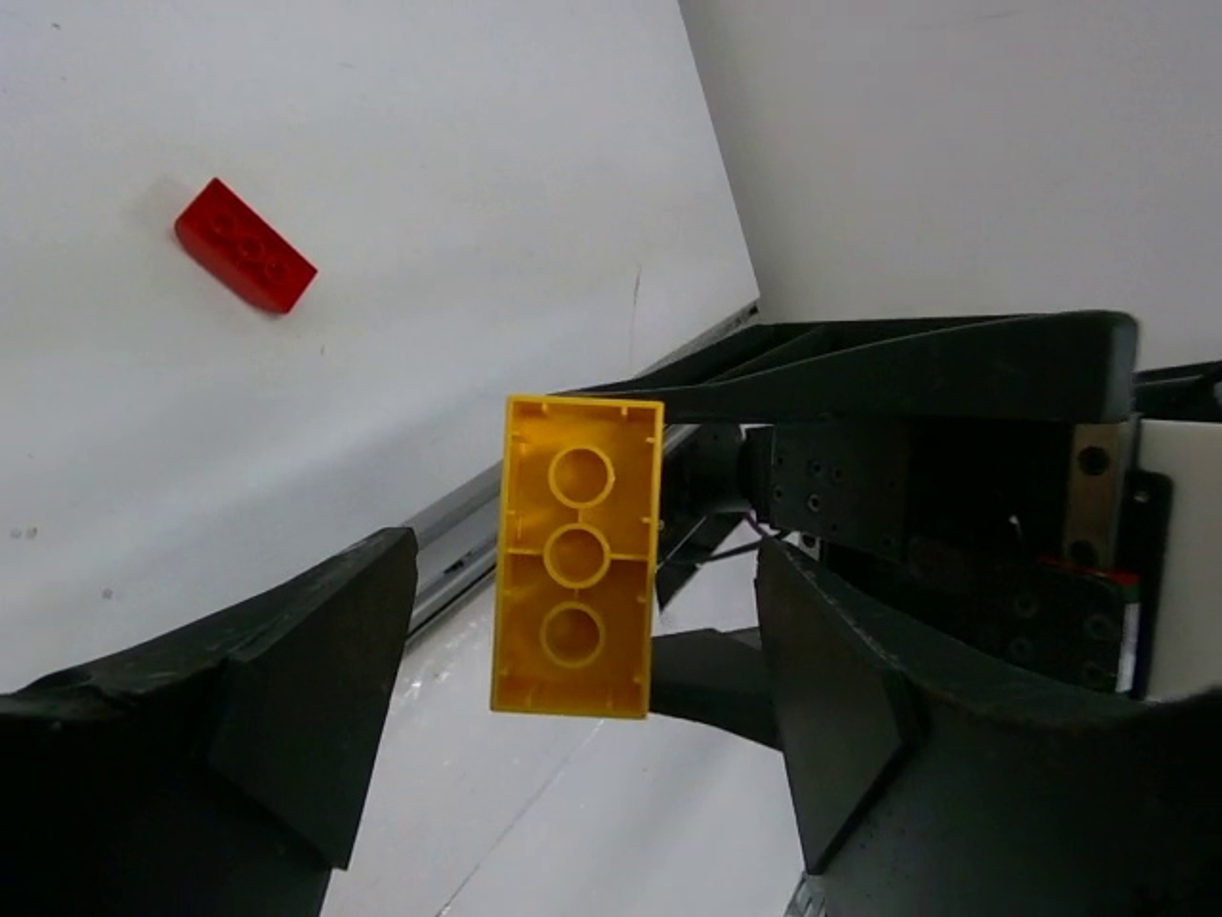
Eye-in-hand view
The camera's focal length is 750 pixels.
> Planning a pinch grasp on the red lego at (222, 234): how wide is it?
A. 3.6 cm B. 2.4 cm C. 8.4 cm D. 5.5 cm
A.
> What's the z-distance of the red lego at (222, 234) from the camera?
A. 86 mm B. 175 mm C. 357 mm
C.
